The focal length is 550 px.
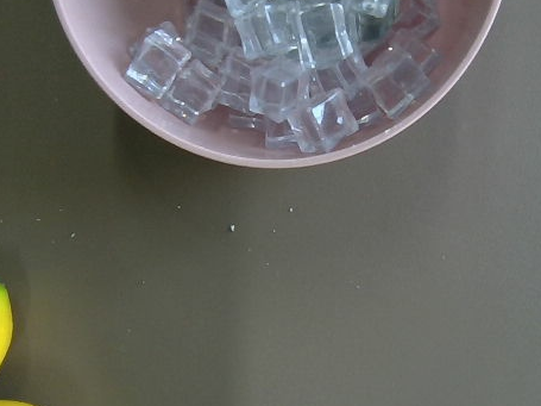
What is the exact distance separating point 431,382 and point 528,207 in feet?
0.401

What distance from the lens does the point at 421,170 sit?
0.330 metres

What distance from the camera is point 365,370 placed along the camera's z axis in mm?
334

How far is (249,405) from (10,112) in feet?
0.769

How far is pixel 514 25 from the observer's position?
0.325 meters

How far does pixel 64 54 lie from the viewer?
1.142ft

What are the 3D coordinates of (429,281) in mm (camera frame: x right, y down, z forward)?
(97, 48, 330)

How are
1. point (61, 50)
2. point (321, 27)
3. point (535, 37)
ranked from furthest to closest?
point (61, 50) > point (535, 37) > point (321, 27)

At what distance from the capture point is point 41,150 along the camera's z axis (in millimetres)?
350

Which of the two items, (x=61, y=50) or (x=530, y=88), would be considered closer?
(x=530, y=88)

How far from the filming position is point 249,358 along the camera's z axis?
0.339 meters

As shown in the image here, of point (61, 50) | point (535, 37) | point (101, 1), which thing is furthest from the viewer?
point (61, 50)

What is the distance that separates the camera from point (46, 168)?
0.349 metres

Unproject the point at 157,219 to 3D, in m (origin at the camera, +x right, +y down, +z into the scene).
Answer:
(-0.070, 0.010, 0.344)

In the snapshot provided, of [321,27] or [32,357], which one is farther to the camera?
[32,357]

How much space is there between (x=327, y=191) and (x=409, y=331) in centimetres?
10.0

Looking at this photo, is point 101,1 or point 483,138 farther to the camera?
point 483,138

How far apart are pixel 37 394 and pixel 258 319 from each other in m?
0.149

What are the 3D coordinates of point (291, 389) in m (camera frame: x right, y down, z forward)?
(0.013, 0.116, 0.337)

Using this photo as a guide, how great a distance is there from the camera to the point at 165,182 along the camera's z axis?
0.343 meters

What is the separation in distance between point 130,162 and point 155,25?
0.083 m

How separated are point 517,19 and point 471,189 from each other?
10.4 centimetres

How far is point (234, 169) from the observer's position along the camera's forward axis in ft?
1.114
